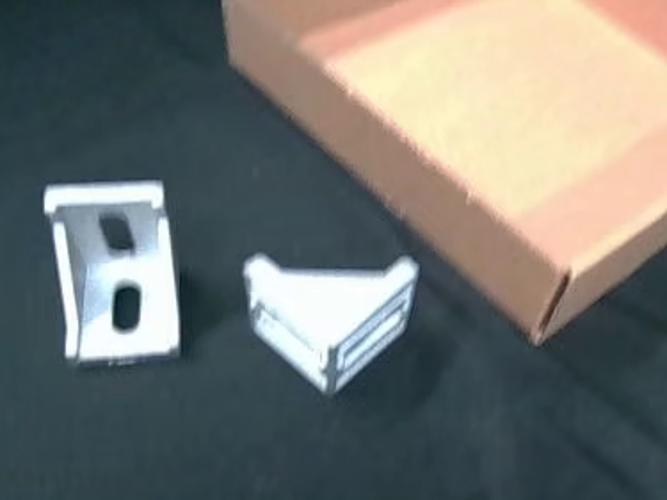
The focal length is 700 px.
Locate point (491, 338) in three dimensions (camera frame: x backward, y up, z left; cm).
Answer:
(-25.1, -3.3, -5.8)

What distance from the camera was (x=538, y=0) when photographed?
15.50 inches

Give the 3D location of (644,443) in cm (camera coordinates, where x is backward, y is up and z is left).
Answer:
(-22.7, -6.7, -10.8)

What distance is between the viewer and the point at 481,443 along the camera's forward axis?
0.23 meters

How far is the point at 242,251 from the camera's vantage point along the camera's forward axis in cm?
27.1

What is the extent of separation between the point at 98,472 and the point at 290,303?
77mm

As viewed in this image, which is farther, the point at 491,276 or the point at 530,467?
the point at 491,276

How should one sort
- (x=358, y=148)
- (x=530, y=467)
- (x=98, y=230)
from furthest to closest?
(x=358, y=148) → (x=98, y=230) → (x=530, y=467)

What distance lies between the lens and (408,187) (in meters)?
0.27

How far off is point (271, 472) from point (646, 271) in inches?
6.71

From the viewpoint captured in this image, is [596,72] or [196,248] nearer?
[196,248]

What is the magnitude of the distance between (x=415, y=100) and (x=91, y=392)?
19.2 cm

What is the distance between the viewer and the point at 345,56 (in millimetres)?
350

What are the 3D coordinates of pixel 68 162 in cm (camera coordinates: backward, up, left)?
(-29.6, 3.3, 10.3)

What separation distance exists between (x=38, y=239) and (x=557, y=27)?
27.8 centimetres

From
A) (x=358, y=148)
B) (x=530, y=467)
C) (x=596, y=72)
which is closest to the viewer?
(x=530, y=467)

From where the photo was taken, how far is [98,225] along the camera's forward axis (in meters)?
0.24

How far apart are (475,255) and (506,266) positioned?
0.01 m

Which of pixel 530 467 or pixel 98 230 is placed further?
pixel 98 230

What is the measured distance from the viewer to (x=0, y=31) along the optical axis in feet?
1.13

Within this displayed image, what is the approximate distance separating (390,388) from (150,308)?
0.09 metres

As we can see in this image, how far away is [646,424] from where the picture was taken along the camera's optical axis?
9.12 inches

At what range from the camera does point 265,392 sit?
234 mm
